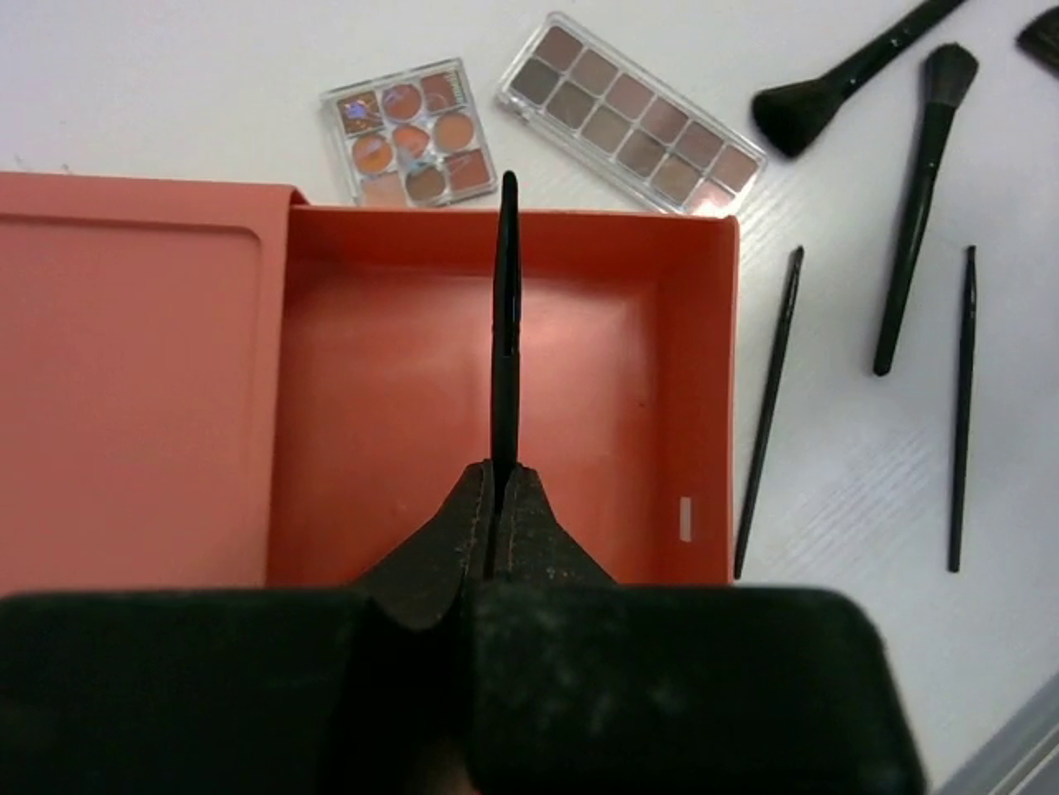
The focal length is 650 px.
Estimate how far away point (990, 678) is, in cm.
32.0
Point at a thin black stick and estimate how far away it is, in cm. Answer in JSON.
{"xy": [781, 338], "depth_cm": 31.9}
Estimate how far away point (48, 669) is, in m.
0.03
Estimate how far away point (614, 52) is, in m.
0.32
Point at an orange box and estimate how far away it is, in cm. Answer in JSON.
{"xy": [244, 396], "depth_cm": 16.6}
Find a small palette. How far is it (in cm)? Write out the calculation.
Position in the image: (414, 149)
Edge pixels: (343, 161), (478, 121)
Span in the image = √((478 − 343)² + (161 − 121)²) = 141 px
Real span ≈ 6.8 cm
Distance from the camera = focal length × real span ÷ span in the image = 650 × 6.8 ÷ 141 = 31.3 cm
